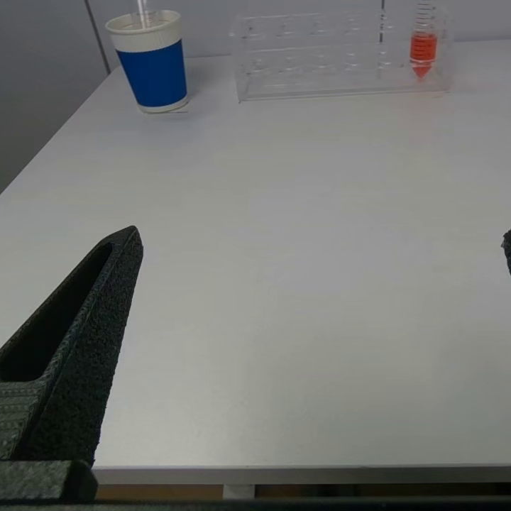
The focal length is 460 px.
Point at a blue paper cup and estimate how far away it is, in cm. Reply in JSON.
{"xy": [145, 34], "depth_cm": 45.9}
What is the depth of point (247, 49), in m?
0.601
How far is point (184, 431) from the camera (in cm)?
22.5
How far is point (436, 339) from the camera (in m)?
0.254
